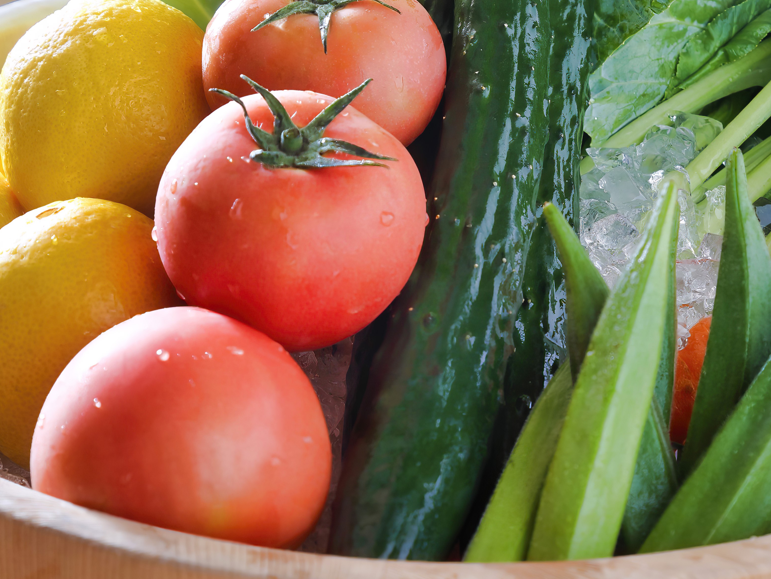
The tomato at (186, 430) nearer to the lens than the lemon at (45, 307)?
yep

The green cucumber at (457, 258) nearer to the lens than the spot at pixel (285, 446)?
nope

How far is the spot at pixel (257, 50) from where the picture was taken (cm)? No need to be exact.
32 cm.

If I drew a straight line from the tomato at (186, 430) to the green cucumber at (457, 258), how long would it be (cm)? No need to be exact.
10 cm or so.

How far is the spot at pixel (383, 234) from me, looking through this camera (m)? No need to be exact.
0.28 m.

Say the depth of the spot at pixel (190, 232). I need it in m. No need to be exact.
I'd estimate 0.28 m.

